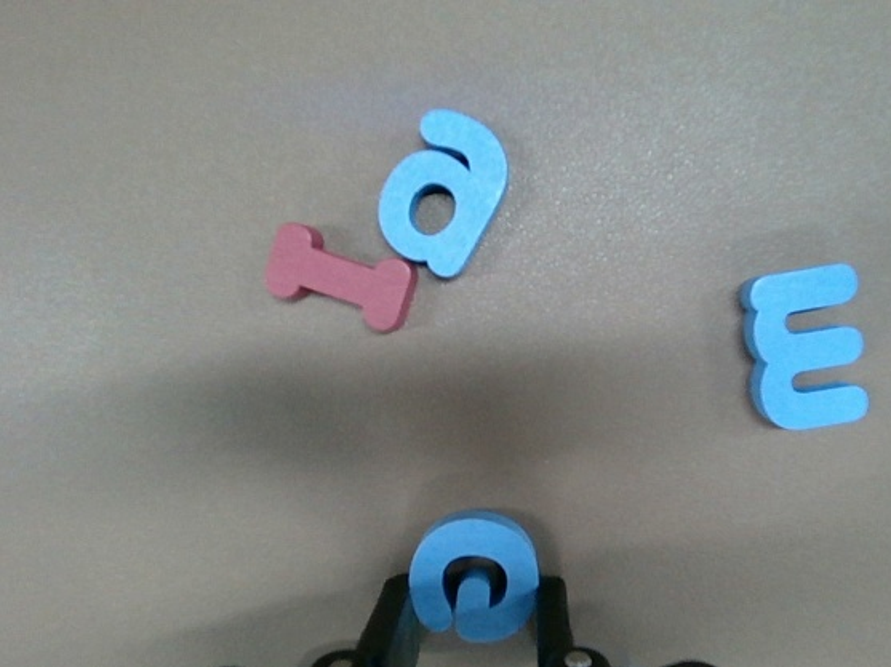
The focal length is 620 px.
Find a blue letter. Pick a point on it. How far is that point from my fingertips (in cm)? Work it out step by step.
Where the fingertips would meet: at (474, 611), depth ≈ 16.4 cm
Blue letter: at (784, 352), depth ≈ 13.9 cm
Ahead = object depth - fingertip depth = 13.9 - 16.4 = -2.5 cm
Right of the fingertips ≈ 7.1 cm
Down from the fingertips ≈ -6.7 cm
Distance = √(ahead² + right² + down²) = √((-2.5)² + 7.1² + (-6.7)²) = 10.1 cm
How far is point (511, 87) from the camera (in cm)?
13.8
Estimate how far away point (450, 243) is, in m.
0.136
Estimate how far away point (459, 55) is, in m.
0.138
